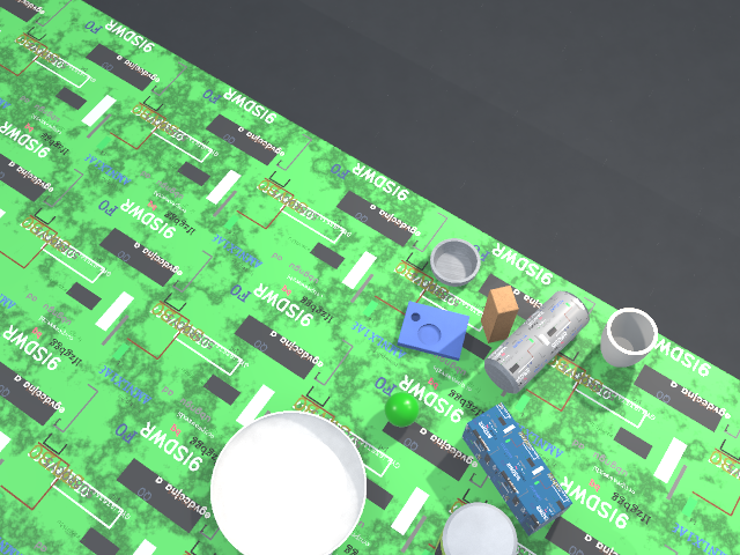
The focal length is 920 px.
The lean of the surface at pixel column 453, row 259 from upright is 90 degrees.
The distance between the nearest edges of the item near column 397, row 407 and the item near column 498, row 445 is 2.2 in.
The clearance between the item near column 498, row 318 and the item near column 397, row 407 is 4.7 in.
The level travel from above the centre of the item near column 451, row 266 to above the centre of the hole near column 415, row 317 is 3.4 in.
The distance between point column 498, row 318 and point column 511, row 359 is 1.9 in.
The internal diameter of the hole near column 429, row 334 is 1.1 in.
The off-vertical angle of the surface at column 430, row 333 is 89 degrees.
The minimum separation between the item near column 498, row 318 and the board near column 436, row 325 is 0.6 in.
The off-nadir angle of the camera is 26 degrees.
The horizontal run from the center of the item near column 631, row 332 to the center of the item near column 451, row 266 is 8.8 in.
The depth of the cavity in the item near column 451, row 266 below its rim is 0.7 in.
